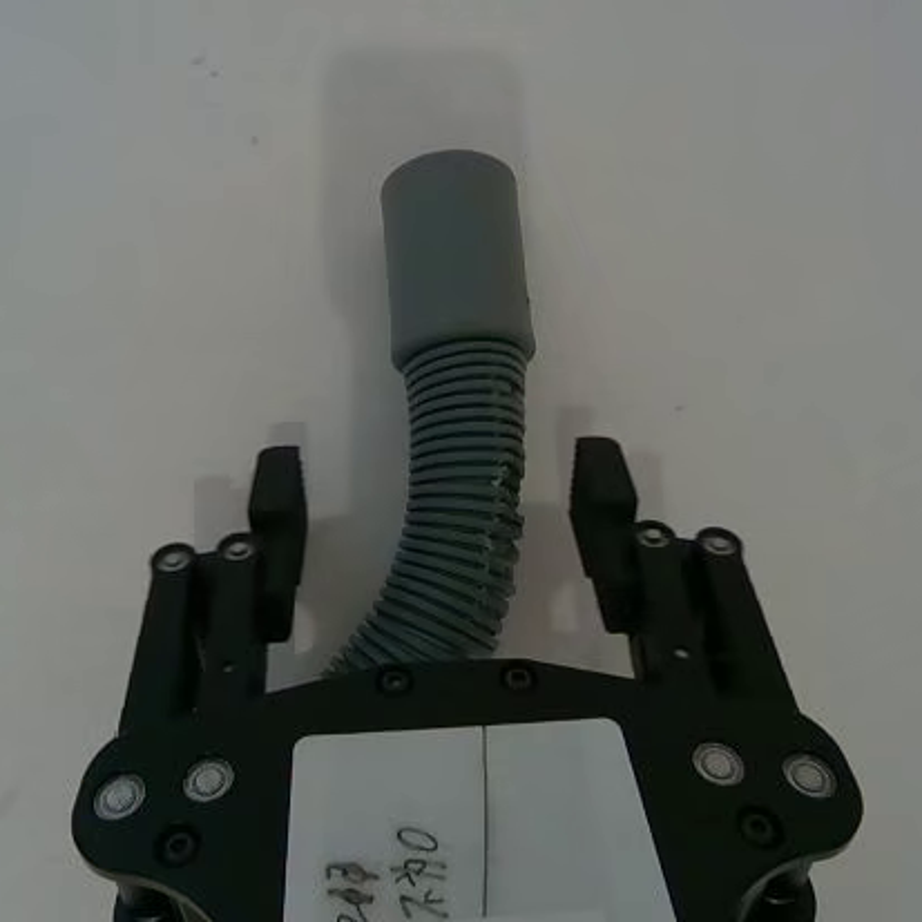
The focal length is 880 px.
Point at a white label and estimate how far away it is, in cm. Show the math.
Position in the image: (481, 800)
Opposite edges: (291, 820), (646, 820)
Apparent size = 646 − 291 = 355 px
Real size ≈ 4.0 cm
Depth = focal length × real size / apparent size = 880 × 4.0 / 355 = 9.9 cm
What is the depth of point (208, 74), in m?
0.19
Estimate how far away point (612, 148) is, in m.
0.19
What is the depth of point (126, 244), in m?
0.18
